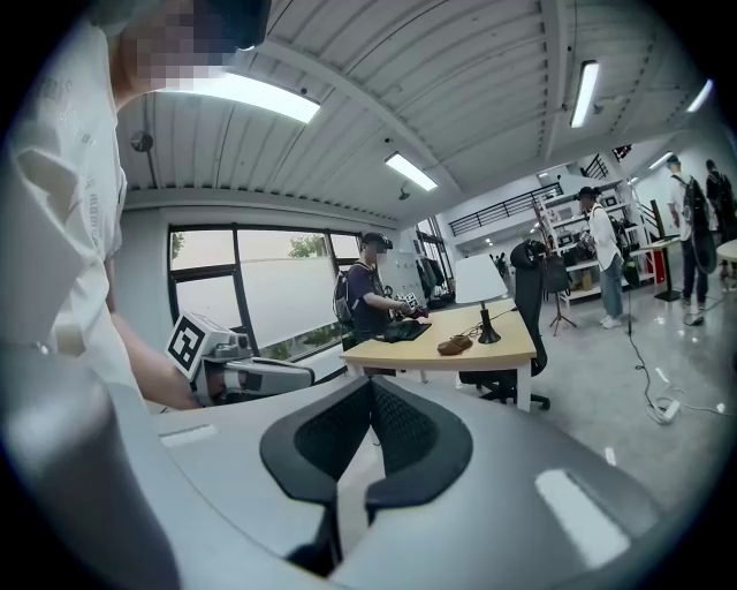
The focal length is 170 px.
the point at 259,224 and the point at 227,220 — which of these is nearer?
the point at 227,220

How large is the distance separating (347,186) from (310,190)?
61.5 cm

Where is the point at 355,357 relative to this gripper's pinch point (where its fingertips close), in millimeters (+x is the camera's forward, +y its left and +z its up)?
(864, 78, -336)

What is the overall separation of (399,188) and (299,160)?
194.3cm

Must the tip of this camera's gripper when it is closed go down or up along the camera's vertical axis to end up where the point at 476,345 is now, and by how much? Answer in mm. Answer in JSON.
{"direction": "down", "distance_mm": 180}

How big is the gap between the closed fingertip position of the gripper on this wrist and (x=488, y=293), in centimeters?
64.9

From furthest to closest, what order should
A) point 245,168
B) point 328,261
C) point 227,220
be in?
point 328,261 > point 227,220 > point 245,168

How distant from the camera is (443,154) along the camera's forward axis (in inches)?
87.49

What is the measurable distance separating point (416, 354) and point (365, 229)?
144.19 inches

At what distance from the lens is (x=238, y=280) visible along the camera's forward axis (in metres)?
2.097

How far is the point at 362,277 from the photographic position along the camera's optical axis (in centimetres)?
134.8

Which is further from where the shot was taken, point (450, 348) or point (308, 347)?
point (308, 347)

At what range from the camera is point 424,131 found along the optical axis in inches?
67.87

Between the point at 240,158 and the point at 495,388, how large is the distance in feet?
10.936

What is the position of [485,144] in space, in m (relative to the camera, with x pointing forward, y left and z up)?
(1.986, -1.851, 2.348)

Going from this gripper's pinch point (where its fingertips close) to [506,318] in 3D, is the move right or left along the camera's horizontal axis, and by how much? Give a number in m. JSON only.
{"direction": "right", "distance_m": 0.773}

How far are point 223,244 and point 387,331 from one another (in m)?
2.564

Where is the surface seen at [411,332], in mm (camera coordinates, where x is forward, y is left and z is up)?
(1087, -269, -268)

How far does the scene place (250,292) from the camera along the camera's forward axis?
2227 mm

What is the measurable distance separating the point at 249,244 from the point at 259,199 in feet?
2.290

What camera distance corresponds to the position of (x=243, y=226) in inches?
88.50

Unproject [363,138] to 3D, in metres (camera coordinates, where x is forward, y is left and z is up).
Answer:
(1.720, 0.081, 1.849)

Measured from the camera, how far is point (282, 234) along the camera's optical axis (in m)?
2.772

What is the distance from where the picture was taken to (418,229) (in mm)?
5490

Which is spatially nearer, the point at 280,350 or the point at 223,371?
the point at 223,371

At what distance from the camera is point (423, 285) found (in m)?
4.571

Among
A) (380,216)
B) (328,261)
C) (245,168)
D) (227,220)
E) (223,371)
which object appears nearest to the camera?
(223,371)
